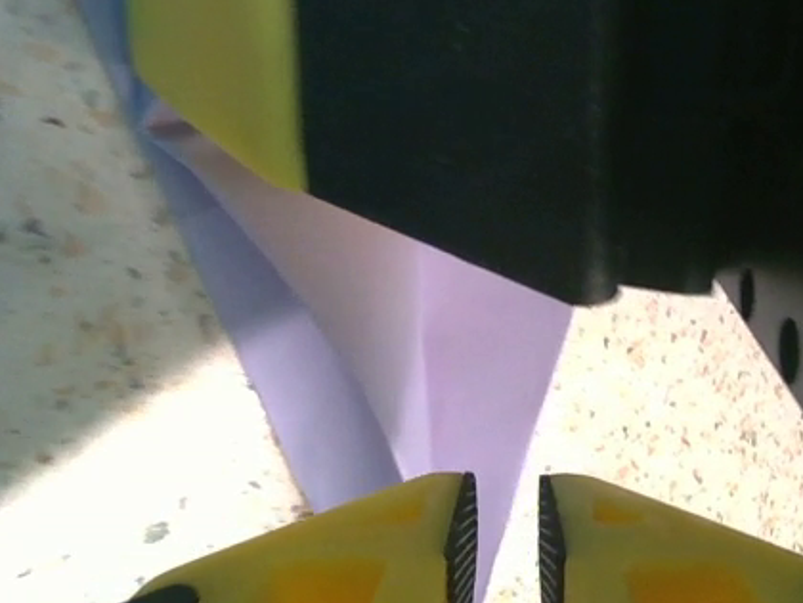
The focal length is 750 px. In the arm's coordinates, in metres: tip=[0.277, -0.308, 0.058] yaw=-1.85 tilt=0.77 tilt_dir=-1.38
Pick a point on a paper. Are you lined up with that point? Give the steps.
Paper: pixel (396, 362)
Going straight down, the gripper lands at: (331, 402)
Offset right in the picture ≈ 0.013 m
Offset up in the picture ≈ 0.005 m
Picture right, in the arm's axes = (cos(yaw), sin(yaw)) = (cos(-1.85), sin(-1.85)) = (-0.276, -0.961)
Picture up, in the arm's axes = (-sin(yaw), cos(yaw)) = (0.961, -0.276)
Move = offset right · picture right + offset up · picture up = 0.013 · (-0.276, -0.961) + 0.005 · (0.961, -0.276) = (0.001, -0.014) m
Target = tip + move = (0.277, -0.308) + (0.001, -0.014) = (0.278, -0.322) m
Length of the move = √(0.001² + (-0.014)²) = 0.014 m
Lined up (within 0.02 m)? 0.014 < 0.02, so yes
